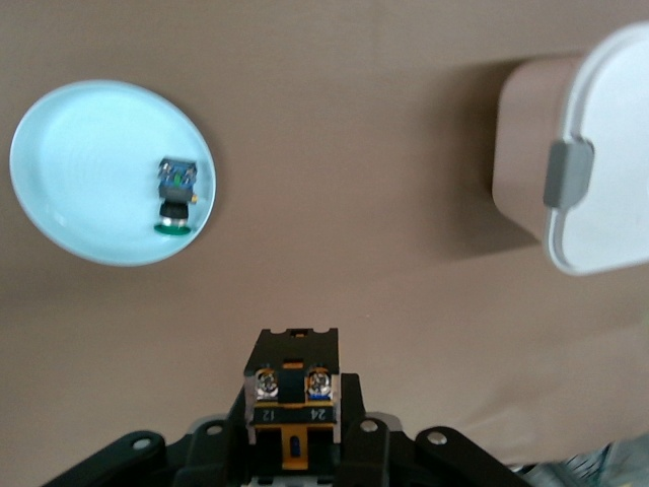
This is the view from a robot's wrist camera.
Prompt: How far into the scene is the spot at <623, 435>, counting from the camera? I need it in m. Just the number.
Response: 0.847

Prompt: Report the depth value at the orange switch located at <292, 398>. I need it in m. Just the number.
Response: 0.118

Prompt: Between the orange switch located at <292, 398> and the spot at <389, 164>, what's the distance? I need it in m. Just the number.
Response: 0.394

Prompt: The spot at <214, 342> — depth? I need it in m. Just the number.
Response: 0.513

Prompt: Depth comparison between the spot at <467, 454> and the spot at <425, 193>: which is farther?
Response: spot at <425, 193>

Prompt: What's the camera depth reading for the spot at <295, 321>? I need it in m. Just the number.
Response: 0.530

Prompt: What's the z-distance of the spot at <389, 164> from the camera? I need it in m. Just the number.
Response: 0.475

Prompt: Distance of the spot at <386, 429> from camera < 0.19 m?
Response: Yep.

